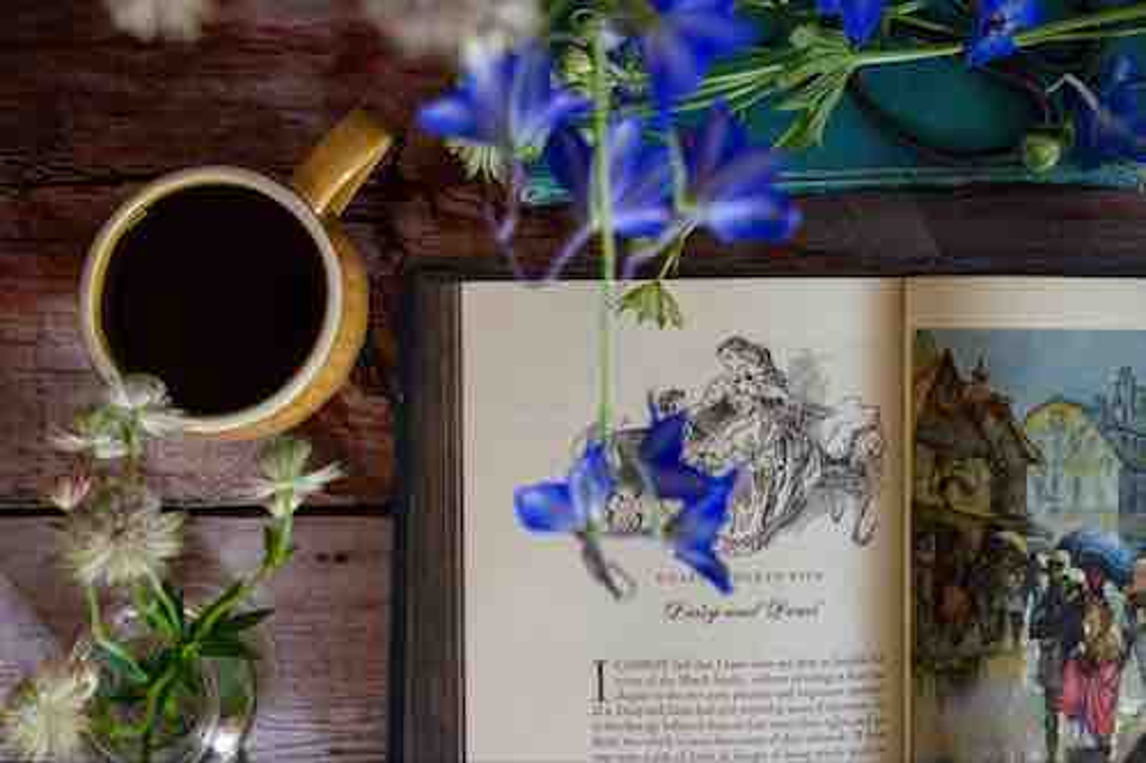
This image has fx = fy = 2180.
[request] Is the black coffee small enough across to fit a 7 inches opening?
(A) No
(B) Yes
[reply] B
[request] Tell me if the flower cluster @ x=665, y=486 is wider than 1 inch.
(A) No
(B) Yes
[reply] B
